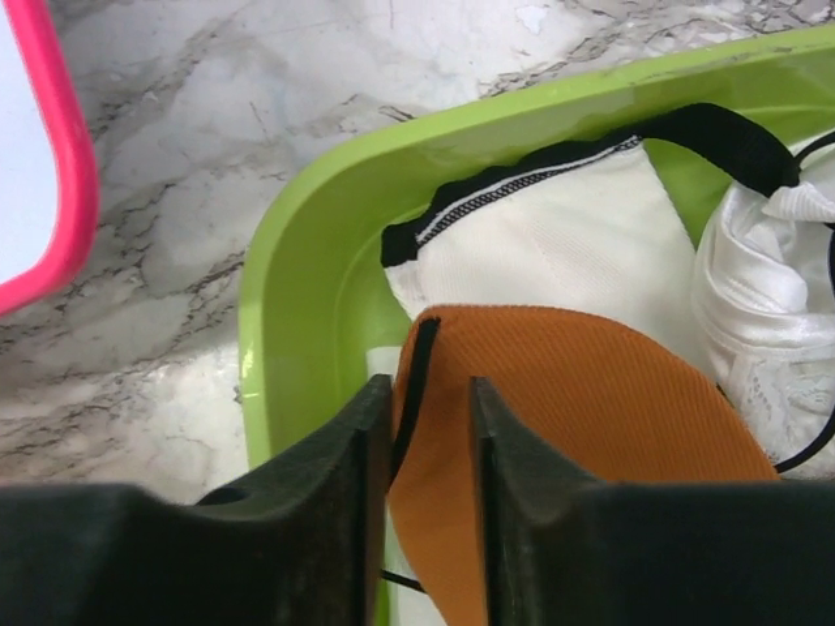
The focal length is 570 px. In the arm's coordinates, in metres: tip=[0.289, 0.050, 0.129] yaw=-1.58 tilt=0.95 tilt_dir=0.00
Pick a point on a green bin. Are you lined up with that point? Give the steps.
Green bin: at (813, 78)
Spot straight below the gripper: (429, 385)
Error right in the image ≈ 0.142 m
Error up in the image ≈ 0.110 m
Image right, in the arm's axes = (cos(yaw), sin(yaw)) = (cos(-1.58), sin(-1.58)) = (-0.009, -1.000)
Image up, in the arm's axes = (-sin(yaw), cos(yaw)) = (1.000, -0.009)
Move = error right × image right + error up × image up = 0.142 × (-0.009, -1.000) + 0.110 × (1.000, -0.009) = (0.109, -0.143) m
Target = tip + move = (0.289, 0.050) + (0.109, -0.143) = (0.398, -0.093) m
Distance to move = √(0.109² + (-0.143)²) = 0.180 m
Lined up (within 0.02 m)? 0.180 ≥ 0.02, so no
